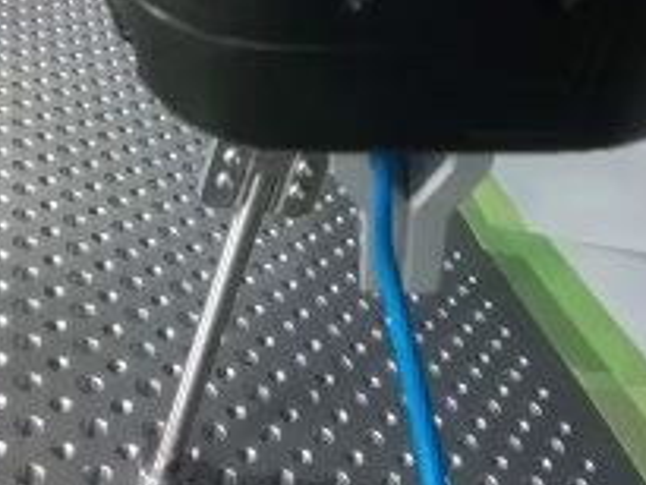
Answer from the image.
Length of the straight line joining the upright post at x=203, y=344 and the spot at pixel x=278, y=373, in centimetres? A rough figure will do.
10 cm

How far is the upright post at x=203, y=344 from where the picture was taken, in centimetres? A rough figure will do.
27 cm

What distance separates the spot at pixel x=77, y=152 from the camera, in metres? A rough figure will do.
0.45 m

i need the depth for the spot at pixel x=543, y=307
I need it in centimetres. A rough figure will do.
47 cm

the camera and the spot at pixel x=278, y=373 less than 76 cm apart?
yes

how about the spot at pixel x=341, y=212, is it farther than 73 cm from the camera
no

